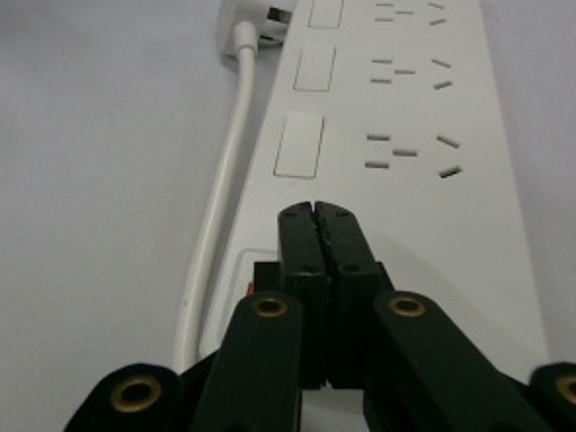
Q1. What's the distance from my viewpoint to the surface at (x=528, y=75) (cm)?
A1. Roughly 20.0 centimetres.

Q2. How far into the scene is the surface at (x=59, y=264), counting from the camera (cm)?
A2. Roughly 15.3 centimetres.

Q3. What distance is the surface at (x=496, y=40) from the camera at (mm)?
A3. Roughly 218 millimetres.

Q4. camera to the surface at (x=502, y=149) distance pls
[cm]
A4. Roughly 14.1 centimetres.

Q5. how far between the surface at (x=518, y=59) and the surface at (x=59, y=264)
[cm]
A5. Roughly 22.4 centimetres.

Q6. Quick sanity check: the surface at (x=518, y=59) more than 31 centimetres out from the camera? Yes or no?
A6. No.

